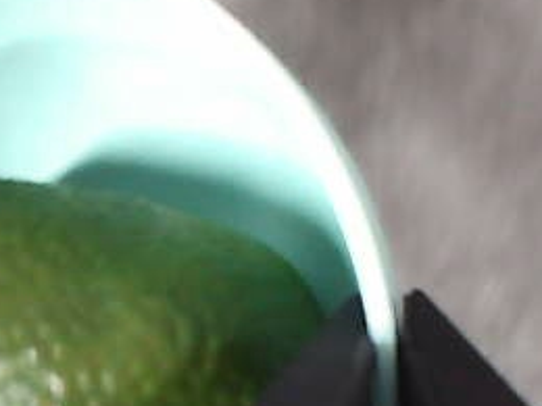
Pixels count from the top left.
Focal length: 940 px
1. Is the avocado near (57, 365) farther from the camera than pixel (401, 198)?
Nope.
2. Please tell me the depth of pixel (417, 59) as seen from the camera. I need it in m. Just the number.
0.198
3. Is distance camera to pixel (280, 90) smaller than 0.056m?
Nope.
4. In terms of distance to the camera, which is greater: pixel (209, 178) or pixel (499, 17)?
pixel (499, 17)
5. How far off is pixel (7, 221) from whoever took this picture? I need it in m. Just the number.
0.140
6. i need the depth for pixel (144, 13)
I need it in m. Just the number.
0.141
